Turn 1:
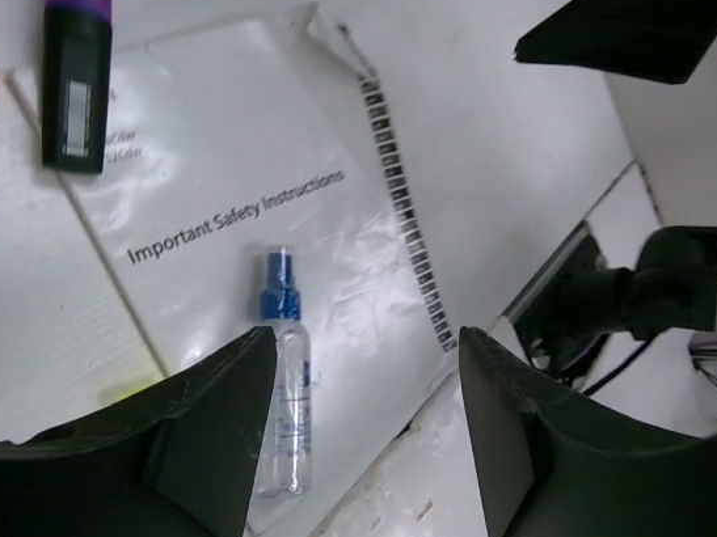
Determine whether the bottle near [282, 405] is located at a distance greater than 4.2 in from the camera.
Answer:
yes
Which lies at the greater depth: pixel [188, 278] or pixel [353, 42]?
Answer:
pixel [353, 42]
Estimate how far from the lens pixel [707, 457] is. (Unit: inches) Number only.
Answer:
1.5
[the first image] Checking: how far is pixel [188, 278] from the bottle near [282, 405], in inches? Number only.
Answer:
3.3
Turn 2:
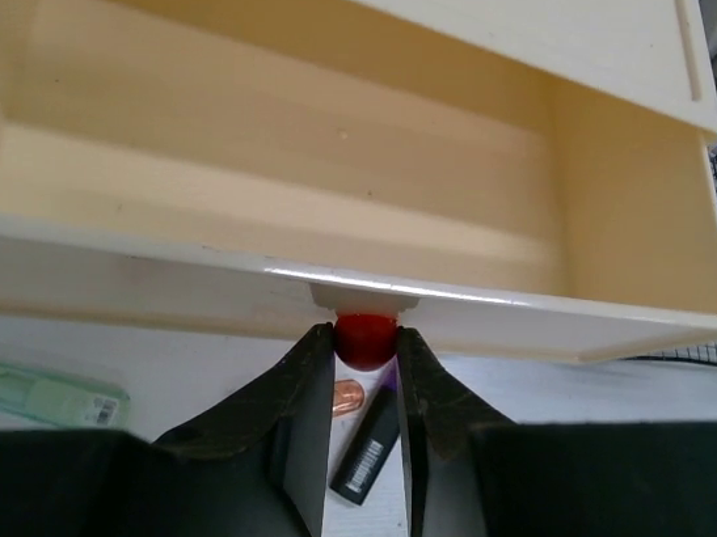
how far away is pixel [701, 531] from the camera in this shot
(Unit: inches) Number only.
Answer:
1.1
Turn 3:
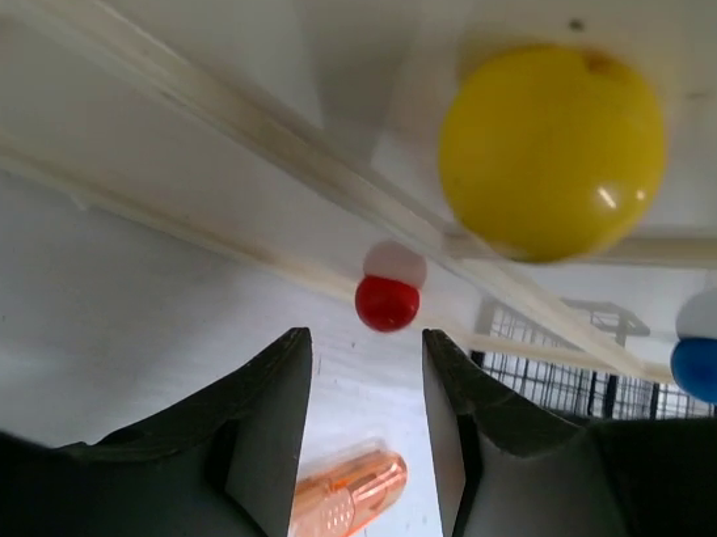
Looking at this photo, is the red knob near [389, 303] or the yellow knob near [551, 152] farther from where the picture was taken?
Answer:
red knob
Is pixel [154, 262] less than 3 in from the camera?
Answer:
no
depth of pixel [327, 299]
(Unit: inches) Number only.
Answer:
7.4
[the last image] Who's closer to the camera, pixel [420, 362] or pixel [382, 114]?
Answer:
pixel [382, 114]
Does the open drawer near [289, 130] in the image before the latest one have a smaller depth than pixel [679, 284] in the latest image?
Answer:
no
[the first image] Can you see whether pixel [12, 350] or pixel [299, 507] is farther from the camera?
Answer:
pixel [299, 507]
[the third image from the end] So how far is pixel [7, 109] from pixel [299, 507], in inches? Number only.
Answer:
9.8
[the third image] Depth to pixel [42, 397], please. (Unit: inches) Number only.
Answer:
4.9
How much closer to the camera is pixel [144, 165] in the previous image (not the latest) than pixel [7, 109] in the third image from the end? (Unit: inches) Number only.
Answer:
2.4
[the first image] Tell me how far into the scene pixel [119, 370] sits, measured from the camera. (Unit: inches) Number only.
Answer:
9.7
